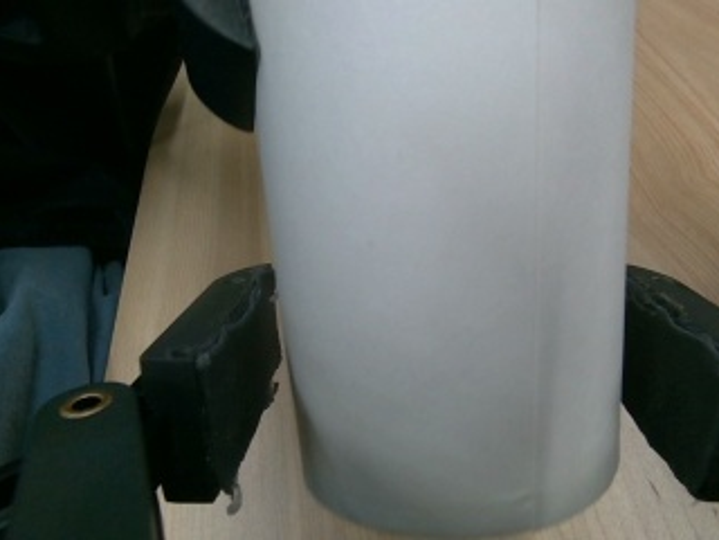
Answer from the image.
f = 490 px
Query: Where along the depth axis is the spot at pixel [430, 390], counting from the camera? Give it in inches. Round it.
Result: The spot at pixel [430, 390] has a depth from the camera of 3 inches.
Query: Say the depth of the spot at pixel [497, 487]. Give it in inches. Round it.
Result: The z-distance from the camera to the spot at pixel [497, 487] is 3 inches.
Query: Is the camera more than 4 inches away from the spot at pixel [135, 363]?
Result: Yes.
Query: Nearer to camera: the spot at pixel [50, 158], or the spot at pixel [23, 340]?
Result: Of the spot at pixel [50, 158] and the spot at pixel [23, 340], the one in front from the camera's view is the spot at pixel [23, 340].
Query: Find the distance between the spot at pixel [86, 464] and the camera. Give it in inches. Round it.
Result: The camera sees the spot at pixel [86, 464] at a depth of 2 inches.
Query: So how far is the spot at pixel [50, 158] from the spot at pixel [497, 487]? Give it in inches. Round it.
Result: The Euclidean distance from the spot at pixel [50, 158] to the spot at pixel [497, 487] measures 16 inches.
